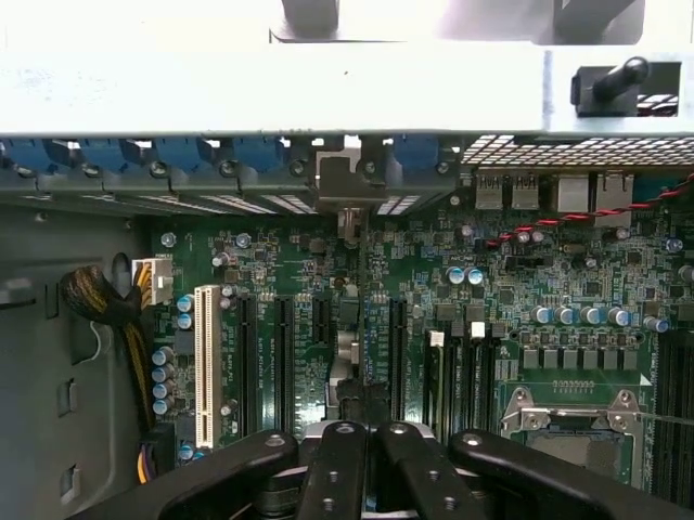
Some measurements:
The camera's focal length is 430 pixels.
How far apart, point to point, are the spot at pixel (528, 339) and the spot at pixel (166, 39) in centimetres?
26.4
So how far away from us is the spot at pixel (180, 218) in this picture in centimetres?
23.3
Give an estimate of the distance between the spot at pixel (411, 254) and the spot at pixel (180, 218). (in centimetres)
12.7
